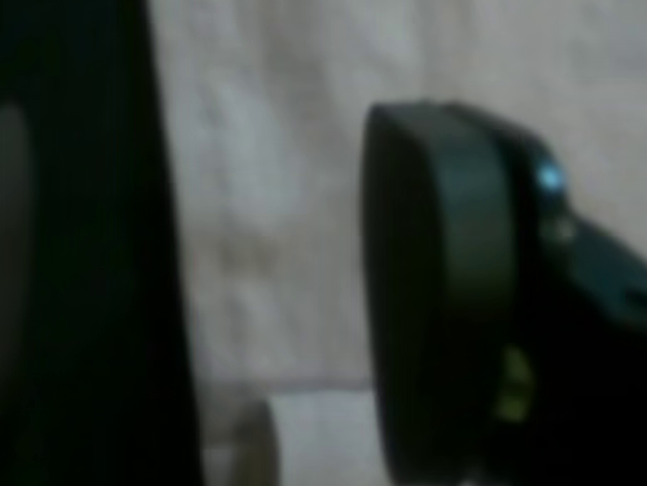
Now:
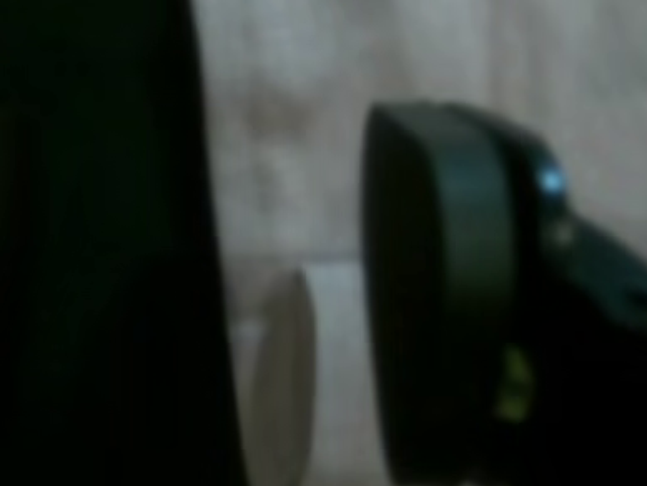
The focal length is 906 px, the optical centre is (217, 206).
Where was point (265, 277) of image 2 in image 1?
[235, 405]
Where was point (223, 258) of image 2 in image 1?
[197, 385]
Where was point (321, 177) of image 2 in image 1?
[288, 311]
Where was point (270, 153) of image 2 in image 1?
[240, 289]
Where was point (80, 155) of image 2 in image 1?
[66, 289]
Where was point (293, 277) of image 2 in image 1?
[260, 408]
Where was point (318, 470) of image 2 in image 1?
out of view
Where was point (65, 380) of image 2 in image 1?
out of view
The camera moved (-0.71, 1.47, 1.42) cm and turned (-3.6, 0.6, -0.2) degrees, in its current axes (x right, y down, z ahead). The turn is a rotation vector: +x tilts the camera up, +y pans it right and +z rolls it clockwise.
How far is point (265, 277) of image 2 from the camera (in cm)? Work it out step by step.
In image 1: (235, 405)
Lens distortion: small
Without the rotation = (235, 405) rotated by (3.6, -0.6, 0.2) degrees = (225, 346)
Shift in y = 346 - 277 = 69 px
Pixels from centre = 346 - 206 = 140 px
Depth = (focal length * move down - pixels from centre * move ahead) / shift = (906 * 1.47 - 140 * 1.42) / 69 = (1331.82 - 198.8) / 69 = 1133.02 / 69 = 16.4 cm
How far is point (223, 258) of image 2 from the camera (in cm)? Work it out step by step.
In image 1: (197, 385)
Lens distortion: small
Without the rotation = (197, 385) rotated by (3.6, -0.6, 0.2) degrees = (187, 326)
Shift in y = 326 - 258 = 68 px
Pixels from centre = 326 - 206 = 120 px
Depth = (focal length * move down - pixels from centre * move ahead) / shift = (906 * 1.47 - 120 * 1.42) / 68 = (1331.82 - 170.4) / 68 = 1161.42 / 68 = 17.1 cm
